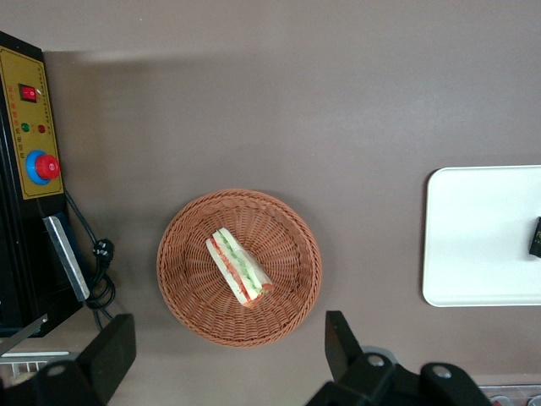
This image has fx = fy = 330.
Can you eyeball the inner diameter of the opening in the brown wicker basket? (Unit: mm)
278 millimetres
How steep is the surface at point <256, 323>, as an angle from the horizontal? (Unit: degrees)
44°
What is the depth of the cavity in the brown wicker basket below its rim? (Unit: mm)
43 millimetres
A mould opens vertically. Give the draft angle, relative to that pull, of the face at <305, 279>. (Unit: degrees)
37°
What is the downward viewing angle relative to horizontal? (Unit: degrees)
81°
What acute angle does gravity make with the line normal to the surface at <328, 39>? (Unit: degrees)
0°
